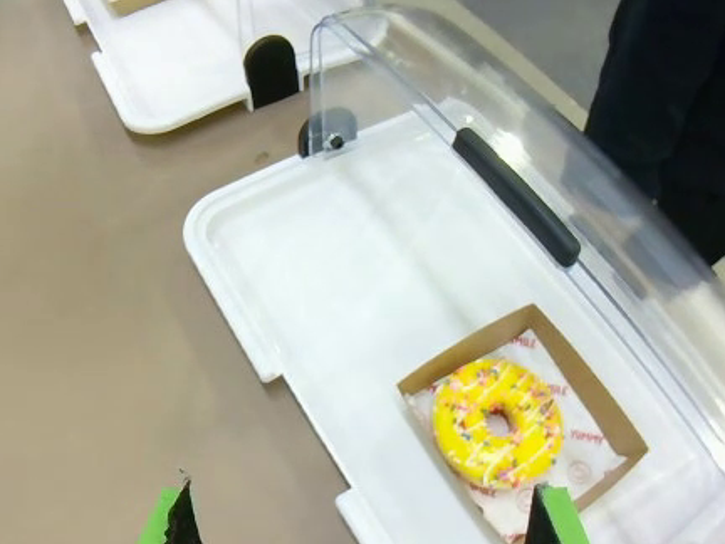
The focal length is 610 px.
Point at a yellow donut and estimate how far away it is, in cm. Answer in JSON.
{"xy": [485, 387], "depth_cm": 41.1}
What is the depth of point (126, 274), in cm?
50.1
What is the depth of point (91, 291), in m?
0.49
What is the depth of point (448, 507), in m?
0.41
